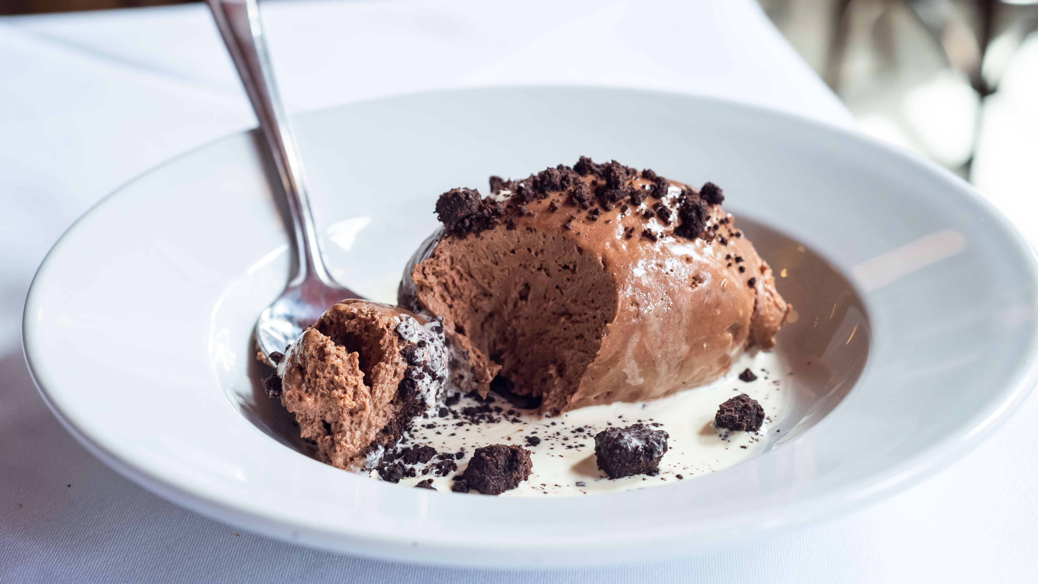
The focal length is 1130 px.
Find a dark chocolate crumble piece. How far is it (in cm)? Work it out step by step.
Pixel: (630, 450)
Endpoints: (595, 454), (665, 447)
Apparent size = sqrt((665 - 595)**2 + (454 - 447)**2) = 70 px
Physical size ~ 1.3 cm
Depth = focal length * physical size / apparent size = 1130 * 1.3 / 70 = 21.0 cm
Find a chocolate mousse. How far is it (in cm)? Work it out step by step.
Pixel: (592, 285)
Endpoints: (405, 275), (788, 307)
Apparent size = sqrt((788 - 405)**2 + (307 - 275)**2) = 384 px
Physical size ~ 8.1 cm
Depth = focal length * physical size / apparent size = 1130 * 8.1 / 384 = 23.8 cm
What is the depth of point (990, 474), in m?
0.215
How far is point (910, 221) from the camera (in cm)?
24.8
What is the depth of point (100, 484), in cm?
20.8
